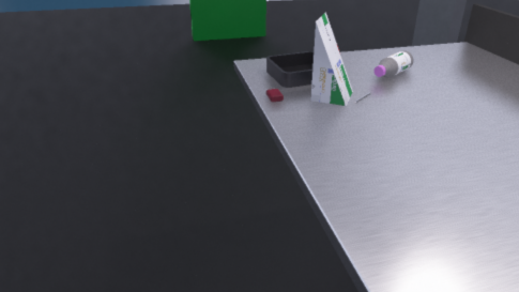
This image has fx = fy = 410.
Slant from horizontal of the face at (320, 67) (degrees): 90°
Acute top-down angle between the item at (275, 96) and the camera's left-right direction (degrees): 75°
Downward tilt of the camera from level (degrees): 31°
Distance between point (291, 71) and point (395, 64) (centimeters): 29.1 cm
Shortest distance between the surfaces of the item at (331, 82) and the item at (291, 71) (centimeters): 2.0 cm
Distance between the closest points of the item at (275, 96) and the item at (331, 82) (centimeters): 6.8 cm
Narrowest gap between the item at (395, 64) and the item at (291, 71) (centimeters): 10.7 cm
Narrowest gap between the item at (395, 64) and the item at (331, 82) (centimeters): 11.0 cm
